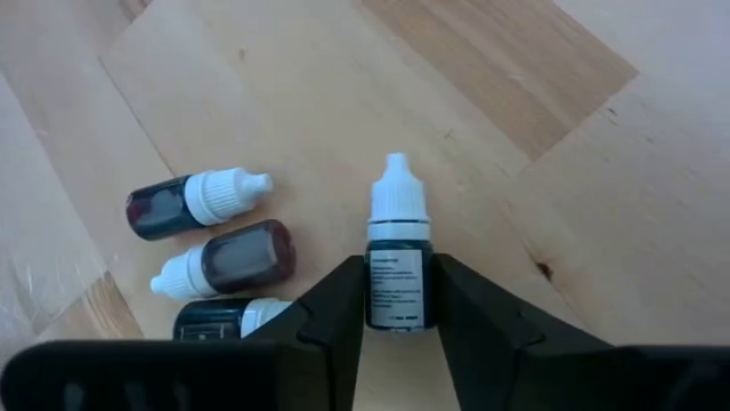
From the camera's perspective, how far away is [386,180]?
10.4 cm

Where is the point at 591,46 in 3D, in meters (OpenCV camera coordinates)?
(0.064, -0.047, 0.105)

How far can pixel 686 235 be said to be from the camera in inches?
3.70

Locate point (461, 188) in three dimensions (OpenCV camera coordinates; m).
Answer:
(0.028, -0.006, 0.110)

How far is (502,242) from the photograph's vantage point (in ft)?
0.346

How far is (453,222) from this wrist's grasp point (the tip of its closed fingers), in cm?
2.2

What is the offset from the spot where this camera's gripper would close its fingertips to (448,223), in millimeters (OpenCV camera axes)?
(14, -15, 0)

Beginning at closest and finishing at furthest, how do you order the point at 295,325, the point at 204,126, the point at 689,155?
the point at 295,325
the point at 689,155
the point at 204,126

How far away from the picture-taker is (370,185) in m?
0.117

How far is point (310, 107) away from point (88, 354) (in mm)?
103

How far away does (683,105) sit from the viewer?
0.097 m

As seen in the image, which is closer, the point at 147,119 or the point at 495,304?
the point at 495,304

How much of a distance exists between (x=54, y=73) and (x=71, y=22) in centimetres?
2.4

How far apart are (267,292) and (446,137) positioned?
75 millimetres

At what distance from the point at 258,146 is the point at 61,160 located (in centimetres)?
9.4

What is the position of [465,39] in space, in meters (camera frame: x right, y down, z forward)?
(0.031, -0.053, 0.115)

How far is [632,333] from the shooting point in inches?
3.73

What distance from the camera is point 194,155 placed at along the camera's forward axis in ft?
0.447

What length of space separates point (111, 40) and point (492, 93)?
0.156 metres

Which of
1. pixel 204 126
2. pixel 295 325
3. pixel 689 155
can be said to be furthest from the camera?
pixel 204 126

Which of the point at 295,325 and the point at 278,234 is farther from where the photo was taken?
the point at 278,234

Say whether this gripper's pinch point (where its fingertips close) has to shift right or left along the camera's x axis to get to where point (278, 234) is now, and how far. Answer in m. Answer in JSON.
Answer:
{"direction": "left", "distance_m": 0.037}

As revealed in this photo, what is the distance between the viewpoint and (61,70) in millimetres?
160

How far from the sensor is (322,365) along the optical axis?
5.4 cm

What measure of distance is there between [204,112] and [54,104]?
78 millimetres

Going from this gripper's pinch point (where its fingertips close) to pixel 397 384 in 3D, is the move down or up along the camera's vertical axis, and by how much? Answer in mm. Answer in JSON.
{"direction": "down", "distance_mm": 33}

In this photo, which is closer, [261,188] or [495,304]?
[495,304]
